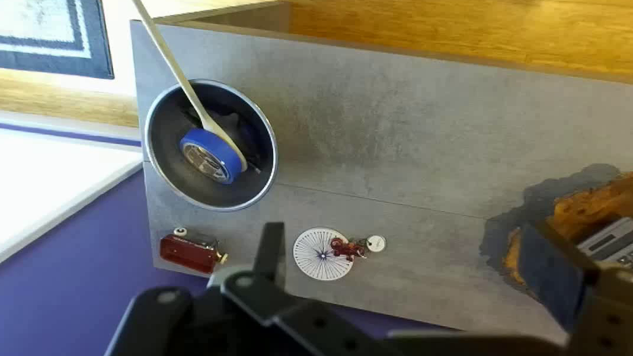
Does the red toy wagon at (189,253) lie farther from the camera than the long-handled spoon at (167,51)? Yes
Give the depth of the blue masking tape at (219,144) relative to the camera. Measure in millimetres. 614 millimetres
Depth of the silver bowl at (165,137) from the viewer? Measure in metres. 0.648 metres
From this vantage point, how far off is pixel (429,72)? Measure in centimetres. 58.5 centimetres
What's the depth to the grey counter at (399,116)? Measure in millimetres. 618 millimetres
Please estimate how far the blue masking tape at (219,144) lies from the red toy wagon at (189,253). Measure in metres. 0.252 metres
